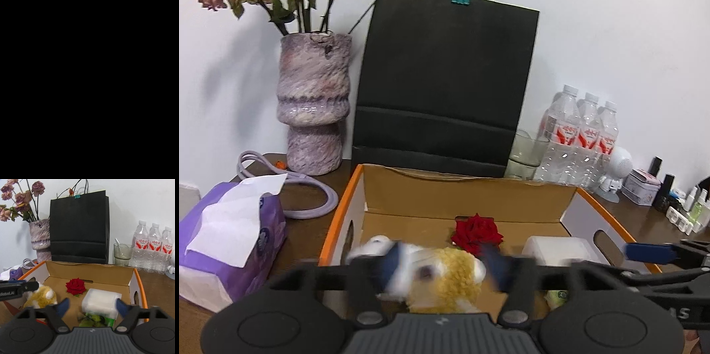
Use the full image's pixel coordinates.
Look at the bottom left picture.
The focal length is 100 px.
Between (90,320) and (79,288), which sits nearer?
(90,320)

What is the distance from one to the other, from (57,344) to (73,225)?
1.295 ft

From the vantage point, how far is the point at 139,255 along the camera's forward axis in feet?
1.28

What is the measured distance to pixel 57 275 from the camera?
1.242 feet

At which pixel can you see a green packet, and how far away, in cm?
[99,320], 18.7 cm

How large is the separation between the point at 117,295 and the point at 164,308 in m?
0.17

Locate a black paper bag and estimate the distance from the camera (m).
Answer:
(79,233), 0.377 m

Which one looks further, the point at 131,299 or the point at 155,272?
the point at 155,272

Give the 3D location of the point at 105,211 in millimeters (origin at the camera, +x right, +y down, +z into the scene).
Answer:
(58, -190, 301)

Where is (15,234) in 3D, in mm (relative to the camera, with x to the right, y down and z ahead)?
(-594, -279, 644)

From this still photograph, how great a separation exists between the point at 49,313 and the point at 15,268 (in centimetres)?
32.9

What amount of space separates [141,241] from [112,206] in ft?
0.67

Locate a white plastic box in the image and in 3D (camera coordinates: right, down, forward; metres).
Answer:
(101, 300), at (0.031, 0.076, 0.212)

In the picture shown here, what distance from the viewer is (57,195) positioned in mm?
426

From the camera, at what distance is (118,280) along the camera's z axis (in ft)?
1.04

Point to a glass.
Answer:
[122,254]

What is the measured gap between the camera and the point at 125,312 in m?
0.09

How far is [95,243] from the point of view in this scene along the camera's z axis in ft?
1.21

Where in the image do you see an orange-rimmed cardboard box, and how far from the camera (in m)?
(138, 279), 0.226 m

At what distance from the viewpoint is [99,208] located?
12.11 inches

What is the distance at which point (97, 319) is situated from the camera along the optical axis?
19.0cm
